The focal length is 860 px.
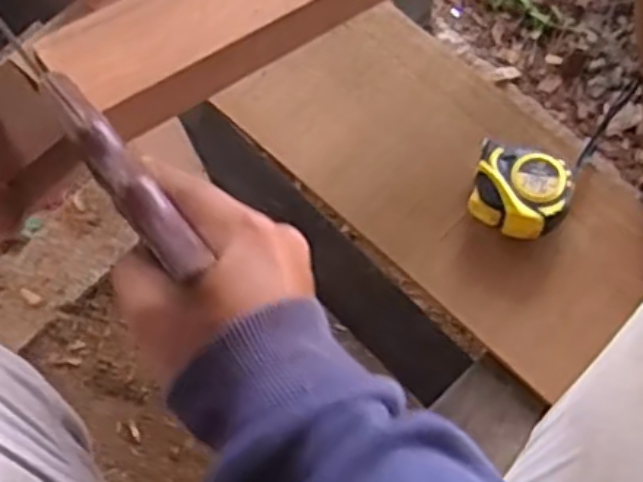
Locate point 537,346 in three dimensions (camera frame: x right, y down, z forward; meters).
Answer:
(0.172, 0.085, 0.676)

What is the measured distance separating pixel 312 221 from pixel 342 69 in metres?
0.17

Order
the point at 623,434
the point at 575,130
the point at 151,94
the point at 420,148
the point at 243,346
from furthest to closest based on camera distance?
the point at 575,130 > the point at 420,148 > the point at 151,94 > the point at 623,434 > the point at 243,346

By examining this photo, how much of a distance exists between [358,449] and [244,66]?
33.3cm

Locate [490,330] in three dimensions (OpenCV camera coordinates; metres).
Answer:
(0.137, 0.073, 0.688)

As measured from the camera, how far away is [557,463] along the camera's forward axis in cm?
42.8

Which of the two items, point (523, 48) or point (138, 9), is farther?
point (523, 48)

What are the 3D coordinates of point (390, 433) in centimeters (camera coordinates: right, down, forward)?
(2.7, 7.4, 32.9)

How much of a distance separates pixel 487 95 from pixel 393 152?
99 mm

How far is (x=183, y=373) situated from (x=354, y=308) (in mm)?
540

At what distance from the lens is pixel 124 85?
528 mm

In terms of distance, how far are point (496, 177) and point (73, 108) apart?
37.4 cm

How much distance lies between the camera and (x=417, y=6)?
1683 millimetres

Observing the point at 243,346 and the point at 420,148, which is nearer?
the point at 243,346

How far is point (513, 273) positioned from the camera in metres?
0.70

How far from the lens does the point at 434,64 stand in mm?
775

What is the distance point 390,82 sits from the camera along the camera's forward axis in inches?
30.55

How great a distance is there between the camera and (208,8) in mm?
567

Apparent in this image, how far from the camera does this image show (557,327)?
26.90 inches

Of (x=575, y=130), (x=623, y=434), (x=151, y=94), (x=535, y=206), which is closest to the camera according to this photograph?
(x=623, y=434)

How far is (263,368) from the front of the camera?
34.6 centimetres

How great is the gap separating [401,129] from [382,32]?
0.333 ft

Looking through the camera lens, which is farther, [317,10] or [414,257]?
[414,257]
